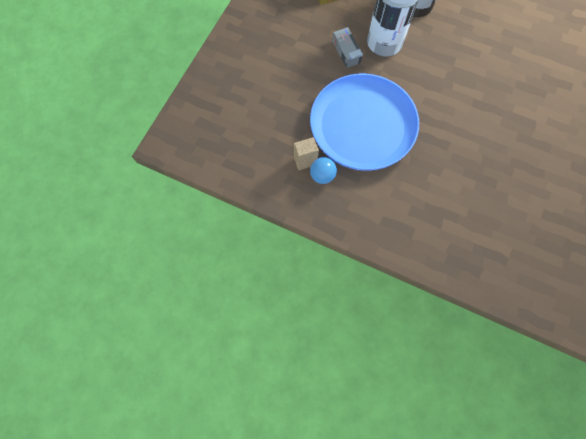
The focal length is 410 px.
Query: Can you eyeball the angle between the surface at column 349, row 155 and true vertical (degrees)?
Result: ~89°.
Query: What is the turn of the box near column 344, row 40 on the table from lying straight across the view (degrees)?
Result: ~68°.
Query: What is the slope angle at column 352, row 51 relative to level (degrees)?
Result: ~1°.
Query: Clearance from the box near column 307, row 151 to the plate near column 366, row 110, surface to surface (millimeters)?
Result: ~10 millimeters.
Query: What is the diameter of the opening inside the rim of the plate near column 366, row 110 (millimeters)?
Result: ~179 millimeters.
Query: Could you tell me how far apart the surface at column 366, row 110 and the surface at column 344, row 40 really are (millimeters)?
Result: ~138 millimeters.
